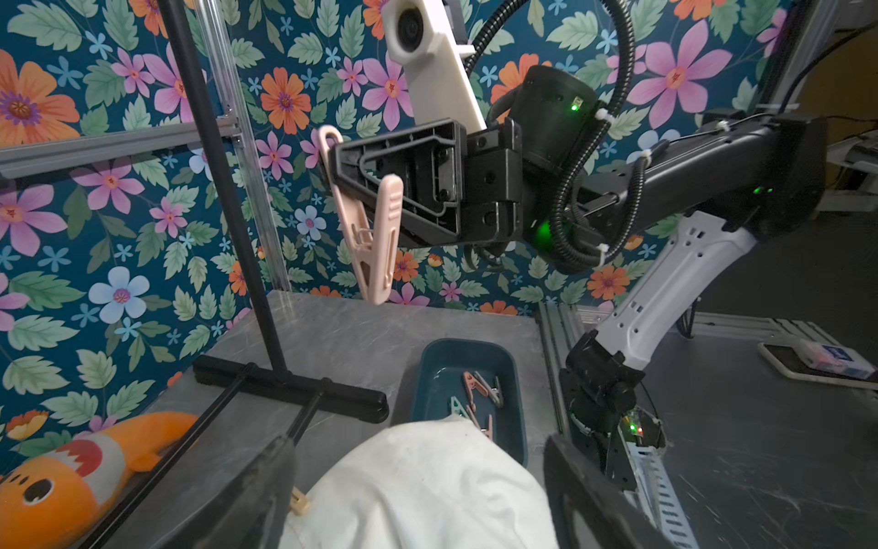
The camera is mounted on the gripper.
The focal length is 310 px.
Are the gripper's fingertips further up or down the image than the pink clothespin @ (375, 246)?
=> Down.
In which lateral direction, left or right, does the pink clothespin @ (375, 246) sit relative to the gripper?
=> left
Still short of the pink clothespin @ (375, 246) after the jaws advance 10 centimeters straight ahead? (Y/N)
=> N.
